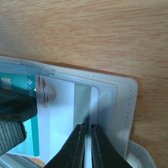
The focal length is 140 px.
TCP advance needed to reach the teal card located at (0, 82) (cm): 3
lateral and vertical gripper move to the teal card located at (0, 82) (cm; count left and up as positive): 7, 2
the white red-marked card located at (58, 115) left or right of hand: left
